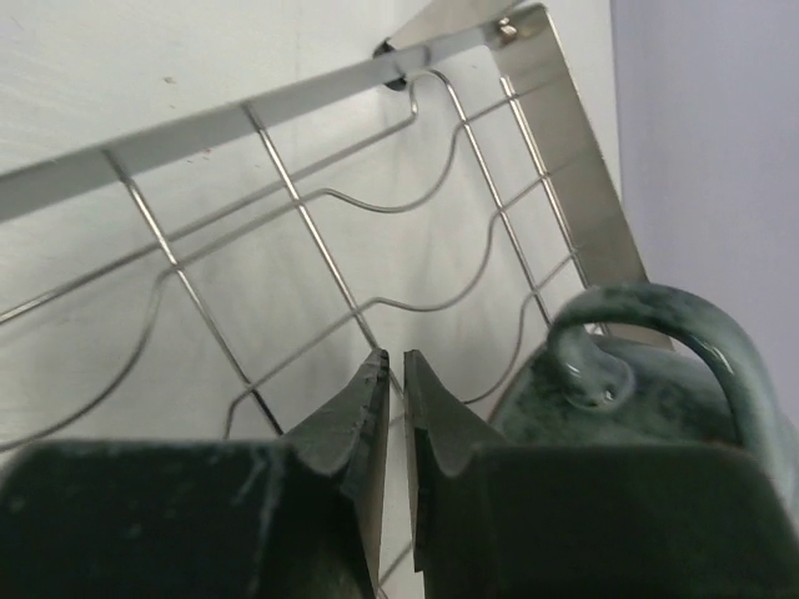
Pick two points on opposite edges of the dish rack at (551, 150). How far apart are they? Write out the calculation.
True size ≈ 21.8 cm
Opposite edges: (20, 371), (600, 155)
Apparent size = √((600 − 20)² + (371 − 155)²) = 619 px
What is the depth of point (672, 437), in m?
0.126
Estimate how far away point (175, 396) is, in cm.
16.5
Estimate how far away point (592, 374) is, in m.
0.138
